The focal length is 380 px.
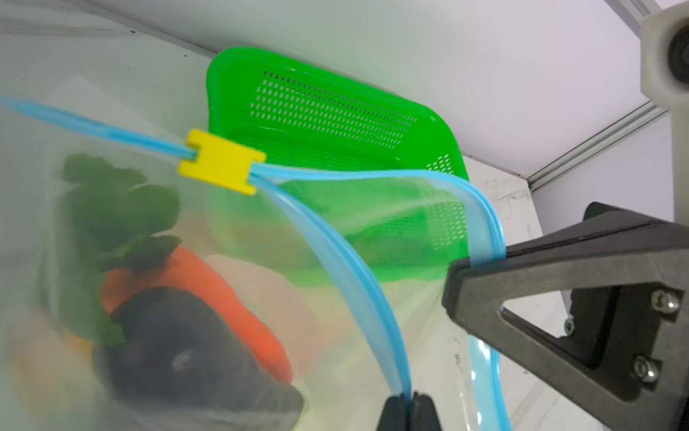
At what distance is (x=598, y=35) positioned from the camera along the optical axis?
1.804ft

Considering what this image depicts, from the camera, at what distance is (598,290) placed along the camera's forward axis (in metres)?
0.129

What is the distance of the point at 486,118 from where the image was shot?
709 millimetres

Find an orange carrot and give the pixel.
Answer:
(205, 291)

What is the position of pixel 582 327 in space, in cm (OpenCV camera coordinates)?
(9.0, 4.0, 13.4)

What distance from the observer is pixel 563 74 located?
617 millimetres

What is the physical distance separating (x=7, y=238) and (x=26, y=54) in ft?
0.607

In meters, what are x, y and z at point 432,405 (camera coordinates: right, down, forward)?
(0.021, 0.041, 0.088)

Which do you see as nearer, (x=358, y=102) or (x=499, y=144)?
(x=358, y=102)

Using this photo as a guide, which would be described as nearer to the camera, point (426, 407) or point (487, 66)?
point (426, 407)

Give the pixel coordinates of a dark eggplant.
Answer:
(188,356)

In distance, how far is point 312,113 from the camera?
1.776 feet

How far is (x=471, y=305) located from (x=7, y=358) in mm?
373

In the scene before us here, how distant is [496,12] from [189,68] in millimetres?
424

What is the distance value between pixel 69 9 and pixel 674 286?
0.597m

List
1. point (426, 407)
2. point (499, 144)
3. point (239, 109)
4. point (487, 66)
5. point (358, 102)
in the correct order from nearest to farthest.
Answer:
point (426, 407)
point (239, 109)
point (358, 102)
point (487, 66)
point (499, 144)

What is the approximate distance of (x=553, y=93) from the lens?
0.657 m

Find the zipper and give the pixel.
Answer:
(347,267)

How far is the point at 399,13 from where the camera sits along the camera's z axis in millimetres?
519

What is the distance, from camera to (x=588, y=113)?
0.707 metres
